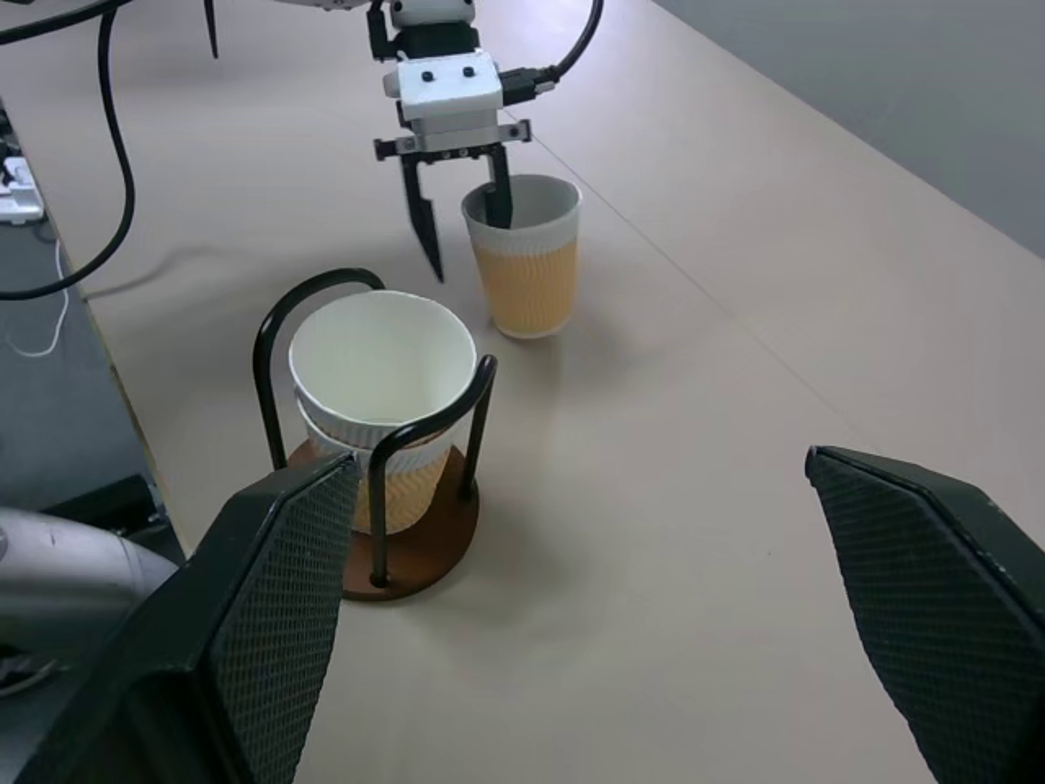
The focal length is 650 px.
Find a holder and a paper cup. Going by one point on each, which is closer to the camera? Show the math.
Holder: pixel (433, 547), depth ≈ 32.2 cm
Paper cup: pixel (528, 260), depth ≈ 38.1 cm
Comparison: 32.2 < 38.1
Closer: holder
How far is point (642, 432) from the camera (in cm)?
40.0
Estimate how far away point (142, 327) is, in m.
0.390
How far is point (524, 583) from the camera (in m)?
0.325
